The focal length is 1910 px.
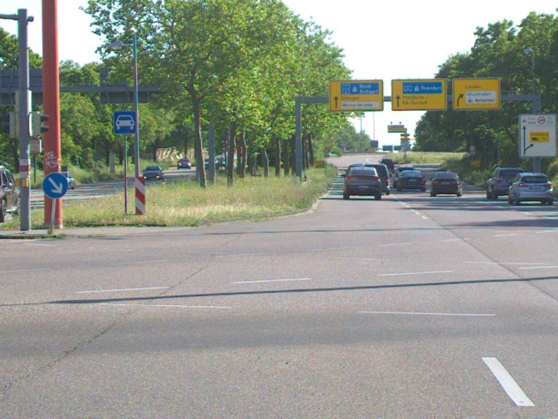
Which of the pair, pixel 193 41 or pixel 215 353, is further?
pixel 193 41

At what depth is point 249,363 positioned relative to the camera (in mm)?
15154

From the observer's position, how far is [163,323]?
61.9 feet

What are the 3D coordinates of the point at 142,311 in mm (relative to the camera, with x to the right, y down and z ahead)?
(-1462, 1080, 20487)

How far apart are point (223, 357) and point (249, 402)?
111 inches

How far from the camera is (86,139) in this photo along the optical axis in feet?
145

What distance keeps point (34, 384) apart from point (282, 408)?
2237 millimetres

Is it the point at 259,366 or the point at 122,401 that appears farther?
the point at 259,366

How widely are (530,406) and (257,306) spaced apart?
28.9ft

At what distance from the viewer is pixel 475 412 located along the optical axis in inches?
486

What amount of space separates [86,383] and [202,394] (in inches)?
43.6

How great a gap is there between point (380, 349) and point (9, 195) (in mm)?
39624

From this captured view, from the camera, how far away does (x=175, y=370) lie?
14.7 m

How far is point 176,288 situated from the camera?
24408 millimetres

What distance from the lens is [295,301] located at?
22.1 meters

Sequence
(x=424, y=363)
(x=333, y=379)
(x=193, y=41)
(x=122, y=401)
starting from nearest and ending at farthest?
(x=122, y=401)
(x=333, y=379)
(x=424, y=363)
(x=193, y=41)

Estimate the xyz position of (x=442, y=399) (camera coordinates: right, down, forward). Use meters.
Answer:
(1.11, 1.28, 12.94)

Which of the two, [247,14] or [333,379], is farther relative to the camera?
[247,14]

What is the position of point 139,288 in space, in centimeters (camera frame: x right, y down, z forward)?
(-177, 100, 2445)

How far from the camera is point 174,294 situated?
76.2 ft

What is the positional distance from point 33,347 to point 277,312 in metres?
4.42

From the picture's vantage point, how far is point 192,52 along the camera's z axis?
79937 mm

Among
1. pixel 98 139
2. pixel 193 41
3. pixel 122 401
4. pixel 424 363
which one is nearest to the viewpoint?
pixel 122 401
